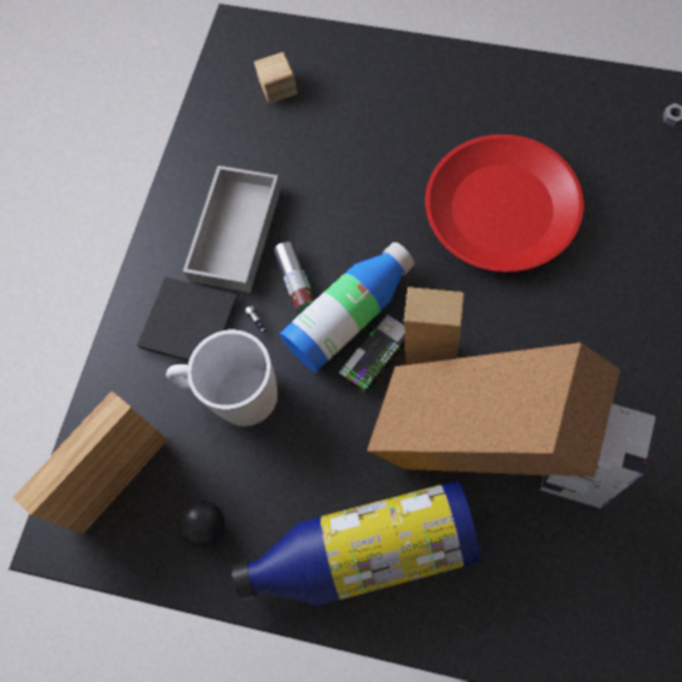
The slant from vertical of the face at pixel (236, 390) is 90 deg.
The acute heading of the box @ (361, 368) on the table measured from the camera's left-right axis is 52 deg.
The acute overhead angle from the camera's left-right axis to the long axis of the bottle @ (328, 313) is 44 deg.
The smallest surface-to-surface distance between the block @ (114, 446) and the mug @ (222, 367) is 4.0 cm.
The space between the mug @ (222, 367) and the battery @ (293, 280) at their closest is 6.3 cm.
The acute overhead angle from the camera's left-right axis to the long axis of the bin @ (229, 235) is 77 deg.
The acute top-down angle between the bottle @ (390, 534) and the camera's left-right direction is 13 deg.
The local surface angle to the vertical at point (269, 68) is 90 deg.
